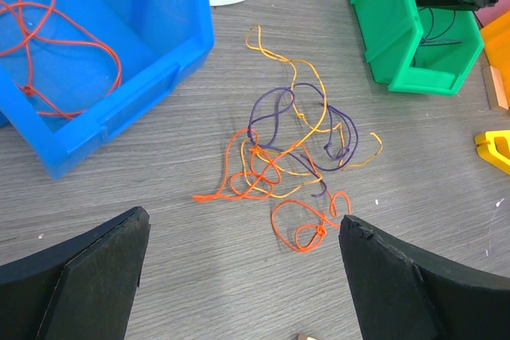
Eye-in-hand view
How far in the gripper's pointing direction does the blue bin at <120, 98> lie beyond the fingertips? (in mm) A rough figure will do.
96 mm.
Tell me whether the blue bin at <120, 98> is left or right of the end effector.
Left.
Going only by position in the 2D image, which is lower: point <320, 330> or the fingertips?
Point <320, 330>.
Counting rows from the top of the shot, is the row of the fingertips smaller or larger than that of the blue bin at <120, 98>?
Larger.
